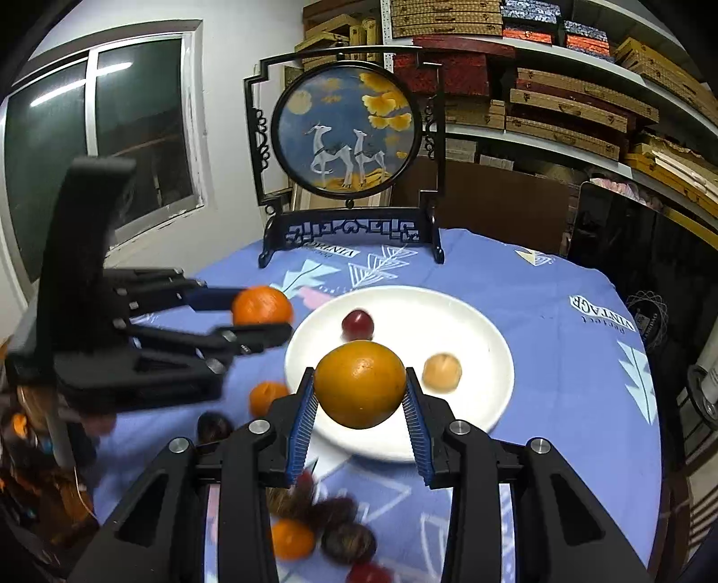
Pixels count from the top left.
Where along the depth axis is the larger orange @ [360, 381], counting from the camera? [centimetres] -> 9.5 centimetres
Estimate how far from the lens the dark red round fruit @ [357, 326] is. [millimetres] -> 332 millimetres
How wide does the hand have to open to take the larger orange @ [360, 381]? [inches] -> 1.4 inches
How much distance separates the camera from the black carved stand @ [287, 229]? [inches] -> 23.4 inches
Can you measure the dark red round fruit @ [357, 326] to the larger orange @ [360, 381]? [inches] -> 9.3 inches
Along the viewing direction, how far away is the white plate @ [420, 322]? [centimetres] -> 37.6 centimetres
